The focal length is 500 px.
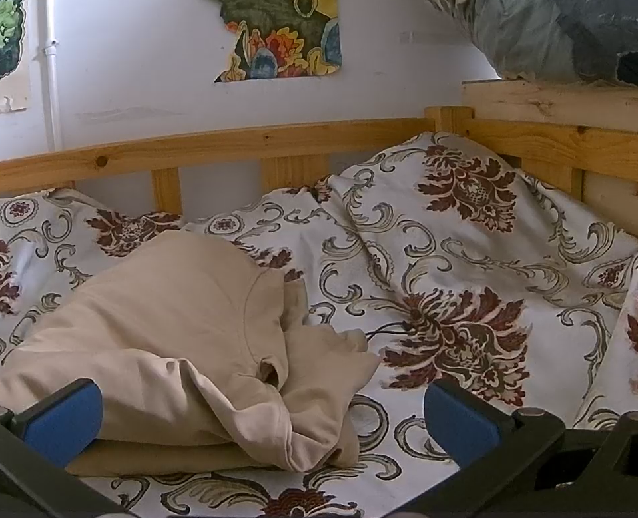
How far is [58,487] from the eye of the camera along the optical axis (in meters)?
0.058

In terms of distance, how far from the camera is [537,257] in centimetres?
58.5

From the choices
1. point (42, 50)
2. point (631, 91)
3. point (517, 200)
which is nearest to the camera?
point (631, 91)

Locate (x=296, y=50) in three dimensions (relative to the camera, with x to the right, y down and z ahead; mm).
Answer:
(-36, -398, 891)

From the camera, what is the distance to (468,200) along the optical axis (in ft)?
2.230

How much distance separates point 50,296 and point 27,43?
0.523m

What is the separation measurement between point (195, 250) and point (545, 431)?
19.27 inches

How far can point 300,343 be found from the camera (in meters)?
0.450

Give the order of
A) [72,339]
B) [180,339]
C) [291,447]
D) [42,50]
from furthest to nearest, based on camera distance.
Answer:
[42,50], [180,339], [72,339], [291,447]

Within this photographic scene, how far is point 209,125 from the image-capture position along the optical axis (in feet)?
2.917

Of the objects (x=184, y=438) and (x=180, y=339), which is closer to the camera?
(x=184, y=438)

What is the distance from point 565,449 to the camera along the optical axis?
0.241ft

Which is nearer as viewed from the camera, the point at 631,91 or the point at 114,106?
the point at 631,91

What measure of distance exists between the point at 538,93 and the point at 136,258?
0.630m

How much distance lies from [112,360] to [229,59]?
720mm

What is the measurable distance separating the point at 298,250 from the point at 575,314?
1.256ft

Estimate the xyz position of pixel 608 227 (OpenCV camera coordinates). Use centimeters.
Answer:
(35.2, -3.8, 52.9)

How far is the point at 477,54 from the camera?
96.6 centimetres

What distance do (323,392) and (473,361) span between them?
0.177m

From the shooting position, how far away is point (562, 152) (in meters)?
0.633

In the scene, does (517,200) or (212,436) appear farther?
(517,200)

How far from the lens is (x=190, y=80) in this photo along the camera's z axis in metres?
0.861

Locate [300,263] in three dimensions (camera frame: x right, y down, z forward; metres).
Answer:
(-0.024, 0.007, 0.654)
